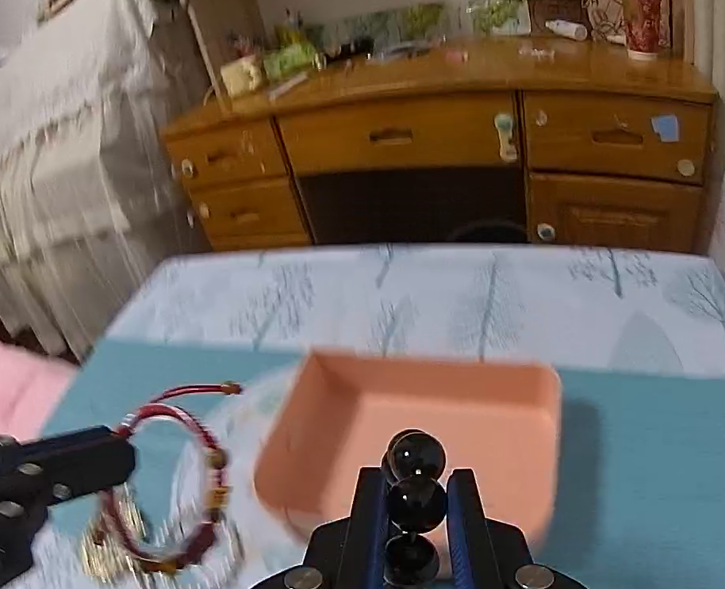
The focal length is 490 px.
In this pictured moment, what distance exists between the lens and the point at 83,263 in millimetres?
1388

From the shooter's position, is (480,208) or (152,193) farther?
(152,193)

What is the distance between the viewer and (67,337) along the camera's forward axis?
1.615m

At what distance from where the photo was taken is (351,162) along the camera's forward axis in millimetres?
975

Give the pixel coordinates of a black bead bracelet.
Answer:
(414,503)

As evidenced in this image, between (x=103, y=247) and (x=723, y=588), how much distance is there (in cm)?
151.4

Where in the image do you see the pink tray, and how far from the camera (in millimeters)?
[519,392], 310 millimeters

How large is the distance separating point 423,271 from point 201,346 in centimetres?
23.2

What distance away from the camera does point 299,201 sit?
109.1cm

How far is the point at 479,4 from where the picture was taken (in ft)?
3.692

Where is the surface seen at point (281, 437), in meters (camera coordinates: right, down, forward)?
(-0.054, 0.091, 0.305)

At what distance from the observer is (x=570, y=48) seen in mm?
912

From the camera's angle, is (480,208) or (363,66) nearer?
(480,208)

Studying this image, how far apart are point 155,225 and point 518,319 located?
3.700ft

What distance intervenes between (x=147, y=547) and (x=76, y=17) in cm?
143.9

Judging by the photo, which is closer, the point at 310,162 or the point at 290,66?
the point at 310,162

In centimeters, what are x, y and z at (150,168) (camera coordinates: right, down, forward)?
(-57.5, -35.5, 120.5)

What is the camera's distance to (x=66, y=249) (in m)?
1.367

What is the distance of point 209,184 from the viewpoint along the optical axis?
114.5 centimetres
